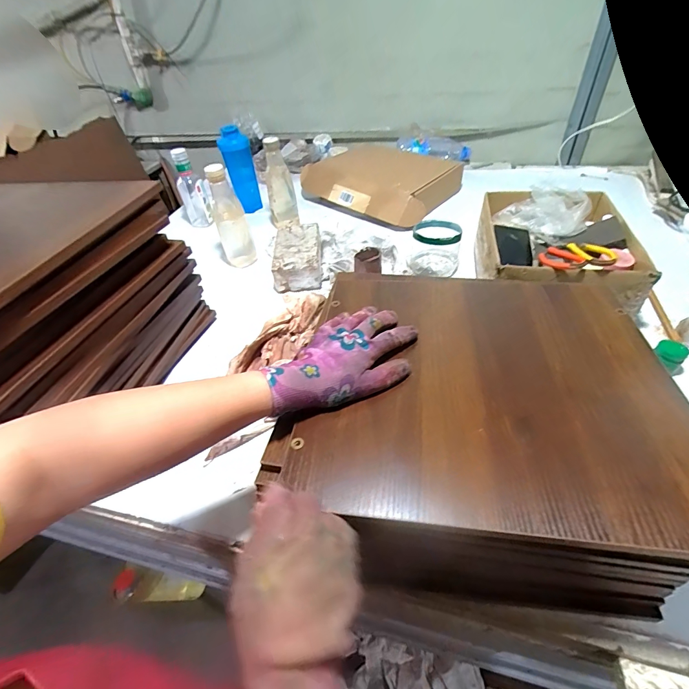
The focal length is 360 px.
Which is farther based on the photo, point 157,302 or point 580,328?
point 157,302

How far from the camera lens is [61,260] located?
1.310ft

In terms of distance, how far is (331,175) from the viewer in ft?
3.71

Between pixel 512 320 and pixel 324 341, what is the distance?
0.778ft

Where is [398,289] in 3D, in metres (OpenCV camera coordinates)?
(0.079, -0.079, 0.526)

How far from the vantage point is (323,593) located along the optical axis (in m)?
0.22

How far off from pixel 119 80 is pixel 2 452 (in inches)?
108.51

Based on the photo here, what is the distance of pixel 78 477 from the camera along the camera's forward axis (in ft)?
0.85

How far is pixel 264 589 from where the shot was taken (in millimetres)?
214

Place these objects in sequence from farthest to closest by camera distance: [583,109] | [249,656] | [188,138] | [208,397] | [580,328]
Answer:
[188,138] → [583,109] → [580,328] → [208,397] → [249,656]

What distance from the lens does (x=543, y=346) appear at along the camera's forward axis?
41.0 cm

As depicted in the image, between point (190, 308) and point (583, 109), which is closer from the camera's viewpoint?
point (190, 308)

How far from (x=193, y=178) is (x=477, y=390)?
1.10m

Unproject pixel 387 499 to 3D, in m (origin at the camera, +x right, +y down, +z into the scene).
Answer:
(0.036, 0.130, 0.301)

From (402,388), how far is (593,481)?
0.605 ft

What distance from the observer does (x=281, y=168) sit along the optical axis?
3.285 feet

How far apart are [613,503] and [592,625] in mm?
176

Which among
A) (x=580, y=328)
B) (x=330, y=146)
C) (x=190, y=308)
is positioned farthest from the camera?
(x=330, y=146)

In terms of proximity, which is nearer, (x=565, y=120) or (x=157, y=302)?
(x=157, y=302)

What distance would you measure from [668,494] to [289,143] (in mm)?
1551

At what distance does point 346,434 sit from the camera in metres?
0.35

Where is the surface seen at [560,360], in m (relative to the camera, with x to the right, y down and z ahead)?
(0.235, 0.017, 0.391)

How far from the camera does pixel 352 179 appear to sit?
1.15 meters
